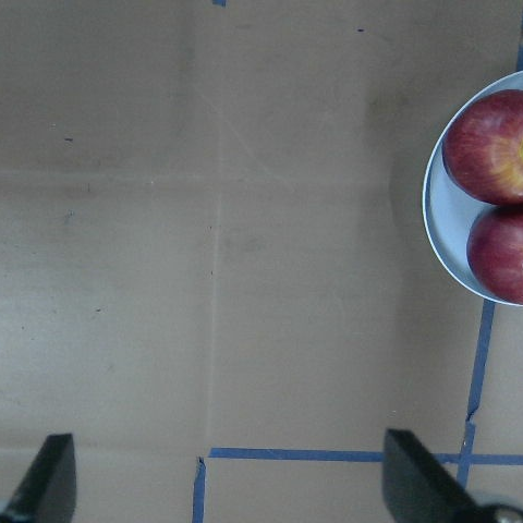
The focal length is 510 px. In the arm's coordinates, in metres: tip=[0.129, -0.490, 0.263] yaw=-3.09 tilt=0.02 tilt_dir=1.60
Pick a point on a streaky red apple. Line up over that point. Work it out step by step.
Streaky red apple: pixel (489, 141)
Going straight down, the gripper lands at: (205, 293)
Error right in the image ≈ 0.184 m
Error up in the image ≈ 0.111 m
Image right, in the arm's axes = (cos(yaw), sin(yaw)) = (cos(-3.09), sin(-3.09)) = (-0.999, -0.052)
Image up, in the arm's axes = (-sin(yaw), cos(yaw)) = (0.052, -0.999)
Move = error right * image right + error up * image up = 0.184 * (-0.999, -0.052) + 0.111 * (0.052, -0.999) = (-0.178, -0.120) m
Target = tip + move = (0.129, -0.490) + (-0.178, -0.120) = (-0.049, -0.610) m
Length of the move = sqrt((-0.178)^2 + (-0.120)^2) = 0.215 m
Lined up to begin with (within 0.02 m)? 0.215 >= 0.02, so no
